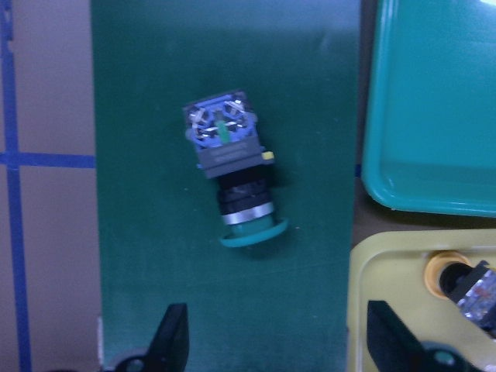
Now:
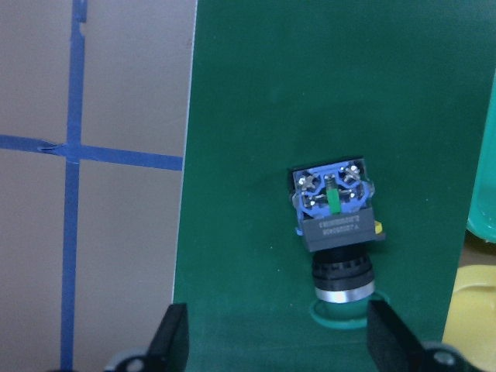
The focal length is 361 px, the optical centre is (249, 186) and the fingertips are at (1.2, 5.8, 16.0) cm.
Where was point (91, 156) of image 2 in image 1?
[29, 162]
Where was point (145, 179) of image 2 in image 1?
[77, 179]
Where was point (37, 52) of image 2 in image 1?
out of view
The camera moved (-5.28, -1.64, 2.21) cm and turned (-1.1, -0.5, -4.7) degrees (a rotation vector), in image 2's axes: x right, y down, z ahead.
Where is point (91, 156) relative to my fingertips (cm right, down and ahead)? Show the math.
Same point in image 1: (29, 162)
Lens distortion: small
Without the rotation = (29, 162) rotated by (1.1, 0.5, 4.7) degrees = (36, 137)
Parallax in x = 36 − 91 = -55 px
Pixels from centre = 36 − 249 = -213 px
Depth = (focal length × move right − pixels from centre × move ahead) ÷ parallax = (361 × (-5.28) − (-213) × 2.21) ÷ (-55) = (-1906.08 − (-470.73)) ÷ (-55) = -1435.35 ÷ (-55) = 26.1 cm
Right of the camera = (x − centre x) × depth ÷ focal length = (91 − 249) × 26.1 ÷ 361 = -11.4 cm
Down from the camera = (y − centre y) × depth ÷ focal length = (156 − 186) × 26.1 ÷ 361 = -2.2 cm
Offset = (right, down, depth) − fingertips = (-11.4, -2.2, 26.1) − (1.2, 5.8, 16.0) = (-12.6, -8.0, 10.1) cm
Would closing now pinch that exact spot? no
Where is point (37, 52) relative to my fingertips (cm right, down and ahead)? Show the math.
Same point in image 1: out of view, so can't triangulate
Depth ≈ 24.7 cm
Right of the camera = (x − centre x) × depth ÷ focal length = (37 − 249) × 24.7 ÷ 361 = -14.5 cm
Down from the camera = (y − centre y) × depth ÷ focal length = (52 − 186) × 24.7 ÷ 361 = -9.2 cm
Offset = (right, down, depth) − fingertips = (-14.5, -9.2, 24.7) − (1.2, 5.8, 16.0) = (-15.7, -15.0, 8.7) cm
Would closing now pinch that exact spot? no
